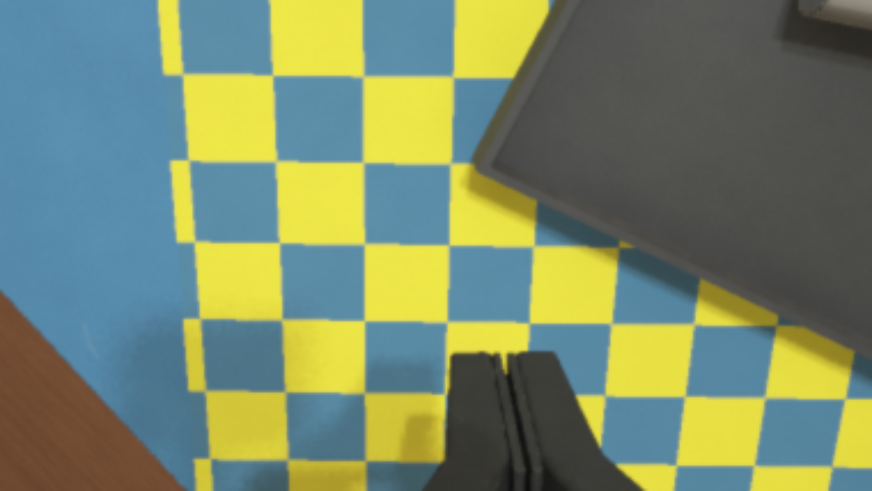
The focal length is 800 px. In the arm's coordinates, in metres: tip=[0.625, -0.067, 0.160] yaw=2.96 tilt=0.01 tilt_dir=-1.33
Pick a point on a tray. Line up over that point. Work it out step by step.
Tray: at (820, 120)
Where the gripper would land: (472, 239)
Offset right in the picture ≈ 0.085 m
Offset up in the picture ≈ 0.032 m
Picture right, in the arm's axes = (cos(yaw), sin(yaw)) = (cos(2.96), sin(2.96)) = (-0.984, 0.181)
Picture up, in the arm's axes = (-sin(yaw), cos(yaw)) = (-0.181, -0.984)
Move = offset right × picture right + offset up × picture up = 0.085 × (-0.984, 0.181) + 0.032 × (-0.181, -0.984) = (-0.089, -0.016) m
Goal = tip + move = (0.625, -0.067) + (-0.089, -0.016) = (0.536, -0.083) m
Distance to move = √((-0.089)² + (-0.016)²) = 0.090 m
Already lined up (within 0.02 m)? 0.090 ≥ 0.02, so no
